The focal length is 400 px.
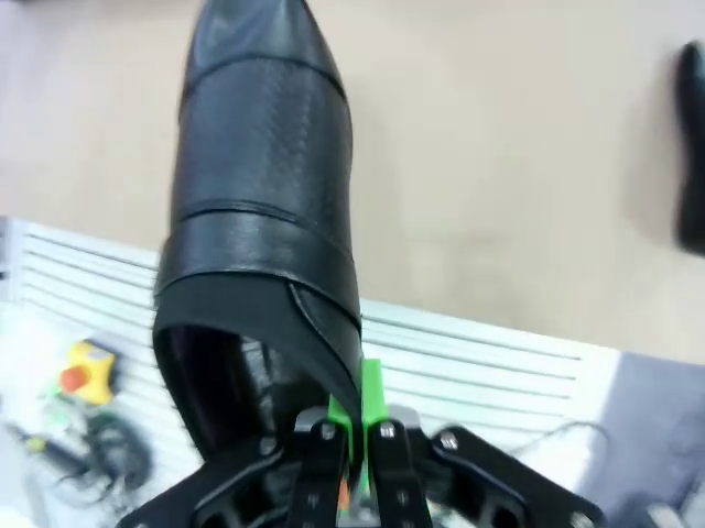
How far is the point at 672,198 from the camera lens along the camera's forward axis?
1.128 feet

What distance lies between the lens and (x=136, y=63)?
1.219 feet

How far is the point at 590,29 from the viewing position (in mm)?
332

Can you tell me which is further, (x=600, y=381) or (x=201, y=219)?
(x=600, y=381)

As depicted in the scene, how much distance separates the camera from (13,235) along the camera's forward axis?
559 millimetres

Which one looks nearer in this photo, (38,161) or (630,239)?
(630,239)

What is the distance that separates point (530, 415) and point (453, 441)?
0.50 meters

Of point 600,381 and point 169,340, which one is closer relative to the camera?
point 169,340

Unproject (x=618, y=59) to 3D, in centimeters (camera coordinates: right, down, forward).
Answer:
(30.0, -24.0, 33.3)

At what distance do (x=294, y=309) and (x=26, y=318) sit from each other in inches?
28.77

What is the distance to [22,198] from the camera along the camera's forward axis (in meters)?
0.40

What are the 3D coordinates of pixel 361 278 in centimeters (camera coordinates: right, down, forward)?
(0.9, 0.6, 37.9)

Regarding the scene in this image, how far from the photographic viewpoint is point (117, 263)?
21.34 inches

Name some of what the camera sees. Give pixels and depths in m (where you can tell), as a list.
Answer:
- dark strip [692, 143]
- black shiny leather dress shoe [264, 209]: 0.117 m

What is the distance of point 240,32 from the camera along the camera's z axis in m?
0.13

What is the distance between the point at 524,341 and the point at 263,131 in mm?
484

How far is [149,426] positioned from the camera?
567 mm

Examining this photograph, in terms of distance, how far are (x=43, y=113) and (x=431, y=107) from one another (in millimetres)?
487
